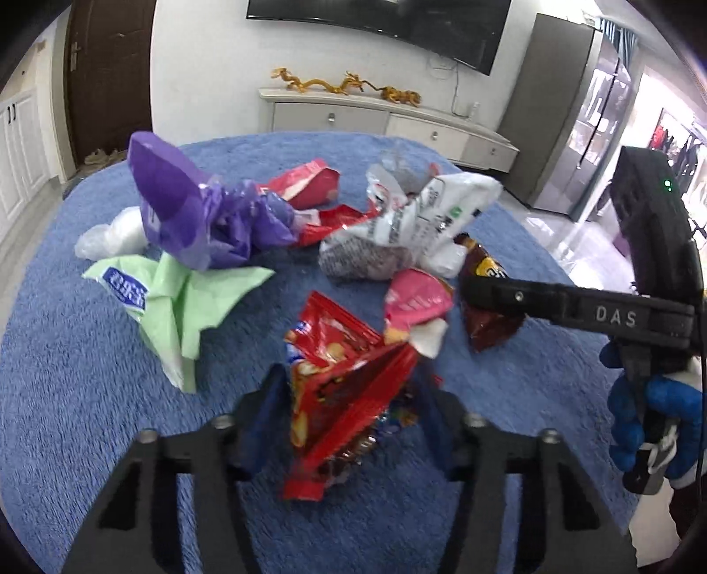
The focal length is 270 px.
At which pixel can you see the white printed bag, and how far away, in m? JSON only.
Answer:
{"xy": [411, 230], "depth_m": 0.126}

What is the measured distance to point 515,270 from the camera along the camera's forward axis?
223mm

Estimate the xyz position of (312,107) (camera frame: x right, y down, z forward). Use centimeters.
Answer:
(-17.0, -86.4, 100.4)

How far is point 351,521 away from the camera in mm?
88

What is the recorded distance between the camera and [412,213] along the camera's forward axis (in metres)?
0.12

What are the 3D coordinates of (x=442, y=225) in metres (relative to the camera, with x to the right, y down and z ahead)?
(0.047, -0.037, 0.130)

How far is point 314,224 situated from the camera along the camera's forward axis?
0.548ft

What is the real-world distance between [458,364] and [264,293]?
0.12 metres

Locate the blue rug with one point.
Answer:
[89,398]

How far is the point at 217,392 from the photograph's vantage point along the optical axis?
0.378 ft

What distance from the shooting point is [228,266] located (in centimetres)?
12.5

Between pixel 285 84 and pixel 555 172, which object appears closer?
pixel 285 84

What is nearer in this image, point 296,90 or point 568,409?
point 568,409

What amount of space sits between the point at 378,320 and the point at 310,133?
32.4 cm

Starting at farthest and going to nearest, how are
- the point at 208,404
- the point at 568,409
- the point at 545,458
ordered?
1. the point at 568,409
2. the point at 208,404
3. the point at 545,458

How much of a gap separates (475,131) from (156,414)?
6.319 ft

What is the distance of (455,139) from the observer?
1377 mm

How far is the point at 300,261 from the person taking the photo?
180 millimetres

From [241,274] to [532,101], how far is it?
7.715 feet
